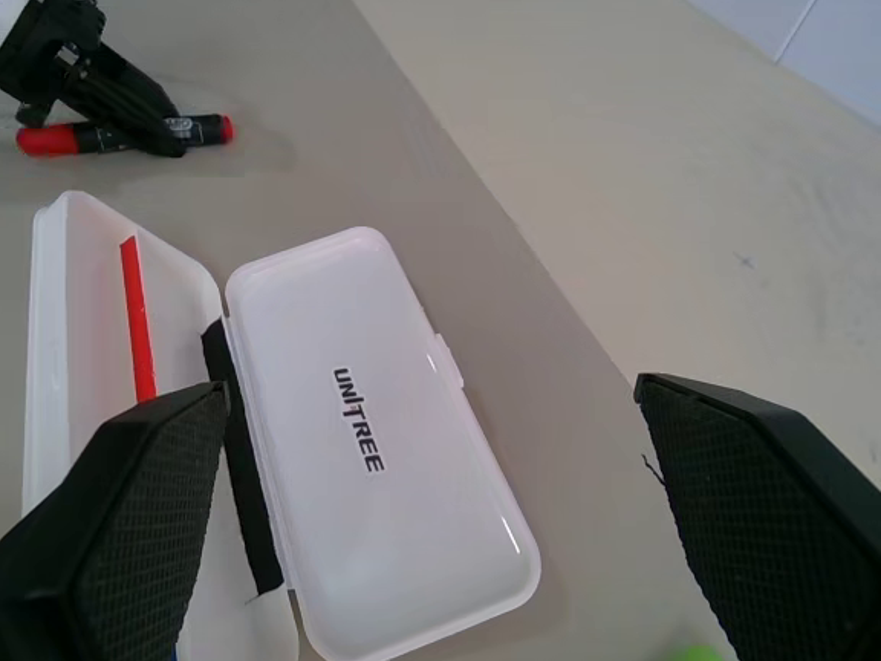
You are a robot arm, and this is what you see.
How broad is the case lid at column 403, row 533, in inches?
Close to 3.4 inches.
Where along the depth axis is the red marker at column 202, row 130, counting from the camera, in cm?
Maybe 37.7 centimetres.
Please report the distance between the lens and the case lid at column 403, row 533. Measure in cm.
It's about 21.8 centimetres away.
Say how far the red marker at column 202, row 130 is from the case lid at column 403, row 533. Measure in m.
Close to 0.285 metres.
